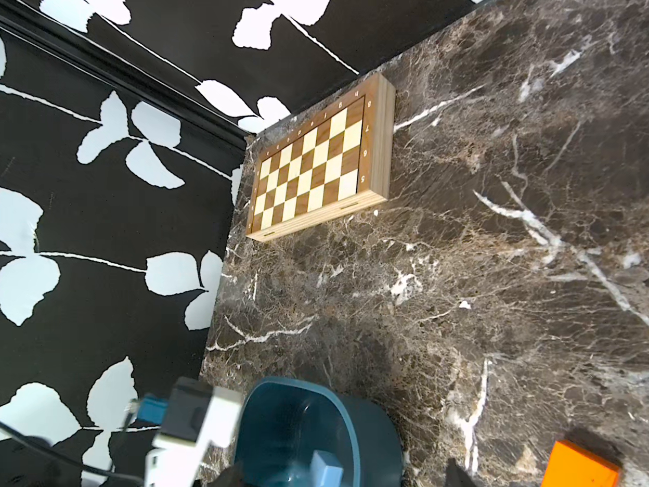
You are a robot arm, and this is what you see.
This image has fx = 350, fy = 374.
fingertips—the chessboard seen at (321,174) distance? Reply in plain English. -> Straight-line range from the fingertips to the chessboard seen at (321,174): 33.4 cm.
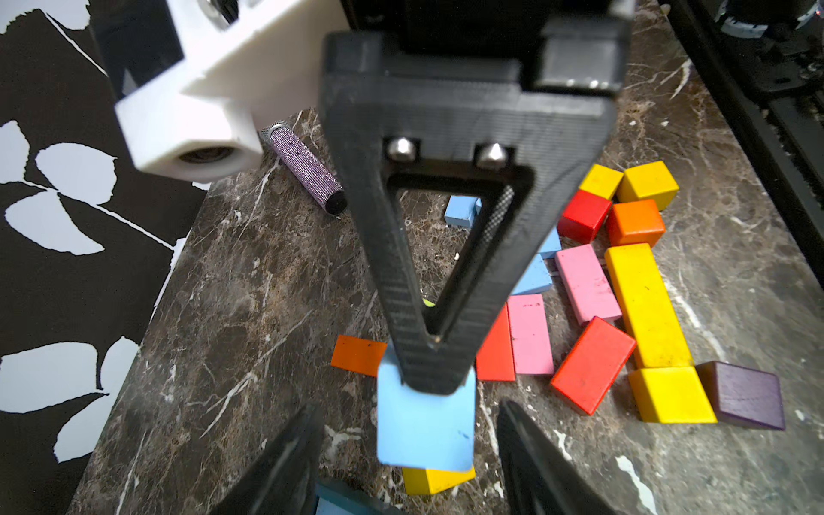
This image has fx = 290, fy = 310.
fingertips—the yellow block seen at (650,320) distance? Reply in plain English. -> Straight-line range from the fingertips to the yellow block seen at (650,320): 21.7 cm.
